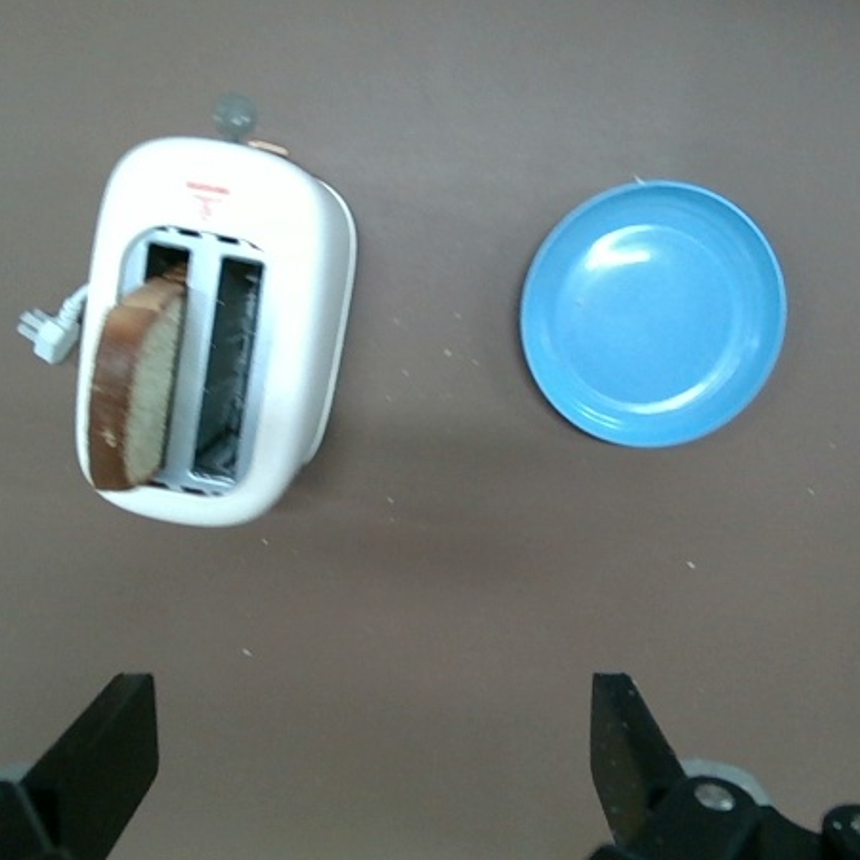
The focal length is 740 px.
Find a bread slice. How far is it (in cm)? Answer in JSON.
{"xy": [142, 333], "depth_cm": 35.4}
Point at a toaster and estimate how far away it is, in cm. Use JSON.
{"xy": [218, 215], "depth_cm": 40.4}
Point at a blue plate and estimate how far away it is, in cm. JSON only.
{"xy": [652, 325], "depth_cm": 57.2}
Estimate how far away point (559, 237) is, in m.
0.547
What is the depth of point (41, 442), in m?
0.591
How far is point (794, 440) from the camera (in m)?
0.598
